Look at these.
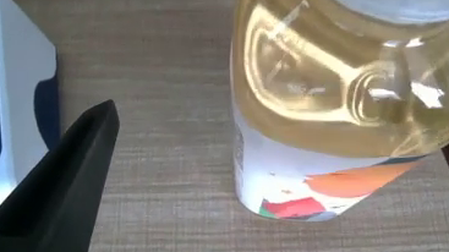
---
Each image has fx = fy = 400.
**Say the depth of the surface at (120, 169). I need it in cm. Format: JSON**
{"value_cm": 23.0}

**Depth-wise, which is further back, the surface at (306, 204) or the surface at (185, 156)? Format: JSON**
{"value": "surface at (185, 156)"}

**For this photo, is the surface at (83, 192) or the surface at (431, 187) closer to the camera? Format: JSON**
{"value": "surface at (83, 192)"}

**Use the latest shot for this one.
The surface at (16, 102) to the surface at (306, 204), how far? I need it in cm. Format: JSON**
{"value_cm": 14.2}

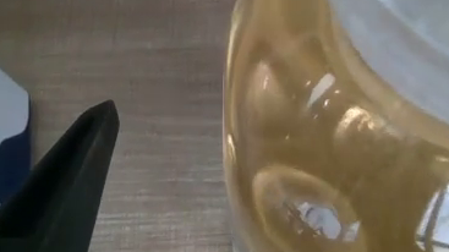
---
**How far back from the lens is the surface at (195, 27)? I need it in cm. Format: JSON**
{"value_cm": 25.0}

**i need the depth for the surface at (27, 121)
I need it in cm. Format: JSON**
{"value_cm": 20.7}

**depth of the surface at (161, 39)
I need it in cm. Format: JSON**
{"value_cm": 24.6}

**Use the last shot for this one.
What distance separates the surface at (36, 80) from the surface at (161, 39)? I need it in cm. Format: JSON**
{"value_cm": 7.6}

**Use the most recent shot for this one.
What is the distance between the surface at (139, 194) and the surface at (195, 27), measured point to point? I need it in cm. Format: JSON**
{"value_cm": 11.0}

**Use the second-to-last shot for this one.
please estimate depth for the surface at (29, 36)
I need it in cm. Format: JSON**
{"value_cm": 21.9}

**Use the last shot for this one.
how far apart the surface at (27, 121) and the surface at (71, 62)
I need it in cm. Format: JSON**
{"value_cm": 4.7}

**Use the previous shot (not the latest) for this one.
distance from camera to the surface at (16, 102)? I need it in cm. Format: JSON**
{"value_cm": 19.1}

